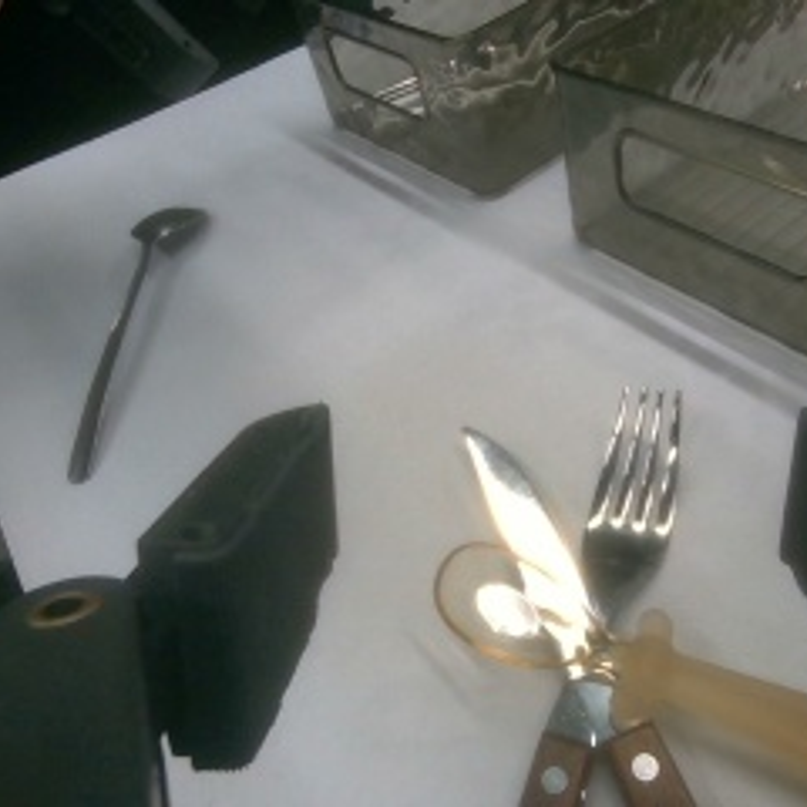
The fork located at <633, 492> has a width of 2.3 cm.
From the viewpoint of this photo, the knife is 17.2 cm away.
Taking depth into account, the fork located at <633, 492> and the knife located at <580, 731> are 7.5 cm apart.
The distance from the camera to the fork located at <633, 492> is 22.3 cm.
